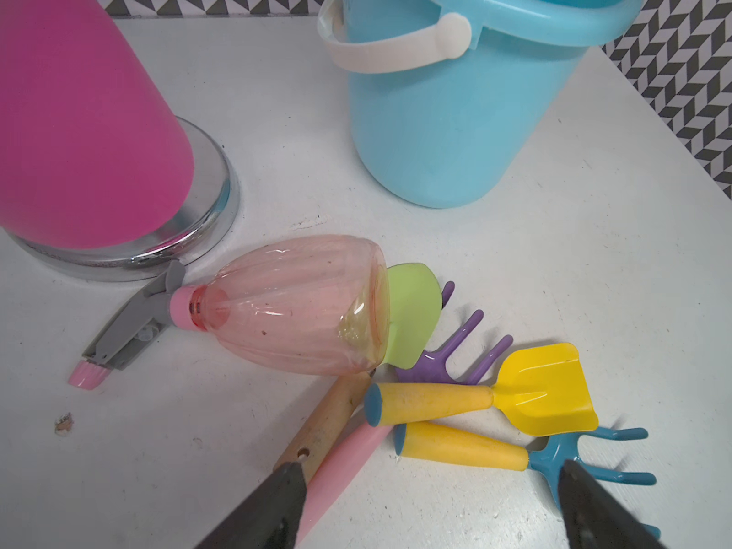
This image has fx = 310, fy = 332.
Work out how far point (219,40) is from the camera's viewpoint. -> Its depth is about 39.8 centimeters.
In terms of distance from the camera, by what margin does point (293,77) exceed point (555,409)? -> That's about 14.8 centimeters.
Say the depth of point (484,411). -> The depth is 24.2 centimeters.
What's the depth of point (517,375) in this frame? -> 24.6 centimeters.
